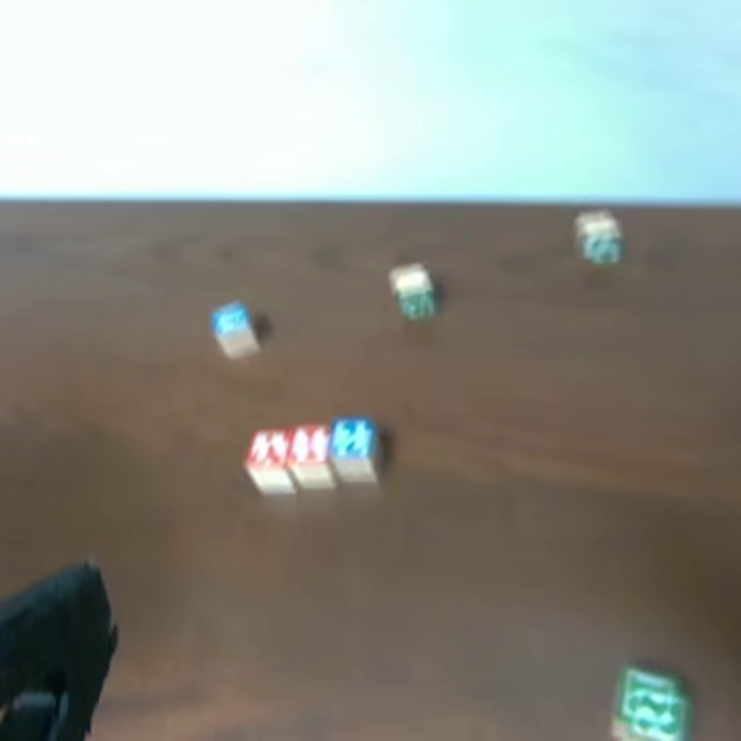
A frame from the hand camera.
In the wrist camera image, the vertical offset of the green-marked cube seen at (643, 690) from the gripper's pointing line is 22 centimetres down.
Measured against the claw, the green-marked cube seen at (643, 690) lies right.
